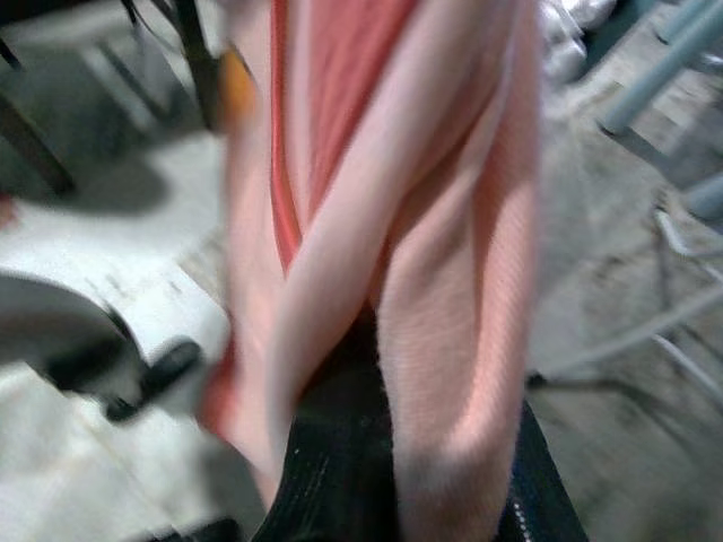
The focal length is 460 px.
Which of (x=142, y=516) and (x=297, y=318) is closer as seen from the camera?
(x=297, y=318)

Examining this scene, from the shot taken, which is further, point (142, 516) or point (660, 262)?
point (660, 262)

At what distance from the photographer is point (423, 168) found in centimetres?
6.2

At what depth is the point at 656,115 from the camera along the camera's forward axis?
48.64 inches

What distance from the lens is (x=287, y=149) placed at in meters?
0.088

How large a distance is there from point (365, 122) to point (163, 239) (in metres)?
0.959

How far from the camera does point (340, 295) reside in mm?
67

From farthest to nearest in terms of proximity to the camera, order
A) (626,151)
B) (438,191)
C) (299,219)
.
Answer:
1. (626,151)
2. (299,219)
3. (438,191)

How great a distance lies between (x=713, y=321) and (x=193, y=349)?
1110 millimetres

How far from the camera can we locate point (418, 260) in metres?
0.061

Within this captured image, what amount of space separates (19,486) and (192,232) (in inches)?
20.32

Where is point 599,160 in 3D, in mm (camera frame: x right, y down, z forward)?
(600, -270, 1152)

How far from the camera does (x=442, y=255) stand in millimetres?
61

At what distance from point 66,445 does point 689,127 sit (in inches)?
63.59

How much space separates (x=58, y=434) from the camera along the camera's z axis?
769 millimetres

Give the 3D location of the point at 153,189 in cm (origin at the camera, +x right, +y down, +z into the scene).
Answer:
(-45.0, -16.7, 96.9)

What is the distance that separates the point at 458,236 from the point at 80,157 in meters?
1.135

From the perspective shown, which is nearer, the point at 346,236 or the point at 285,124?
the point at 346,236

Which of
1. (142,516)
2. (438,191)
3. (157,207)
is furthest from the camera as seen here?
(157,207)

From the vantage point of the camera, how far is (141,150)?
100.1cm

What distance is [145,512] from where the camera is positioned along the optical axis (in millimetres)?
741

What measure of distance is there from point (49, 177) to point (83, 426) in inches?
19.23

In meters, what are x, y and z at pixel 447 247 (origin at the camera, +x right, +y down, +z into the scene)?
(0.011, -0.003, 0.061)
